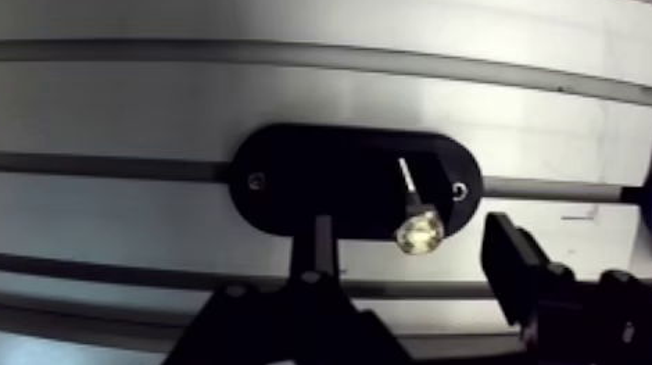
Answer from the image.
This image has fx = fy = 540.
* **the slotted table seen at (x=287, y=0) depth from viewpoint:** 0.202 meters.
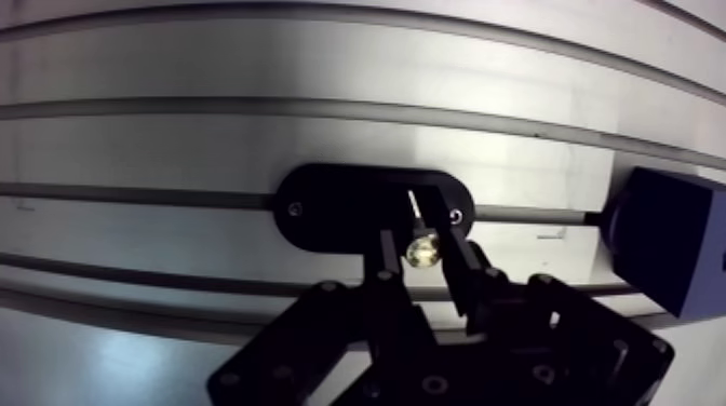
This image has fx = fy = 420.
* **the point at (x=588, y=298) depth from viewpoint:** 0.117 meters.
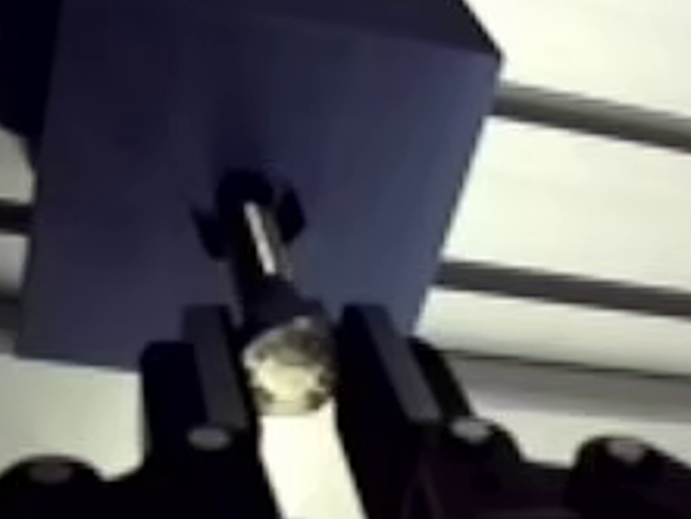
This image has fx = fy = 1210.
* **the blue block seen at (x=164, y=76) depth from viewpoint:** 0.192 meters.
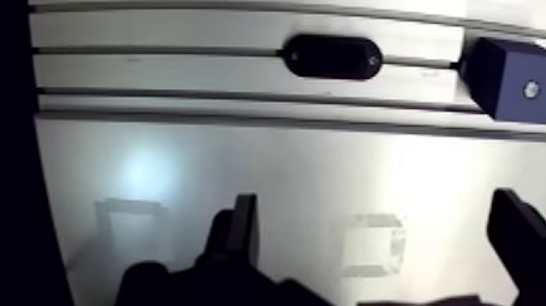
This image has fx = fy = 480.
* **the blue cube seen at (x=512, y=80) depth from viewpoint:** 0.439 meters.
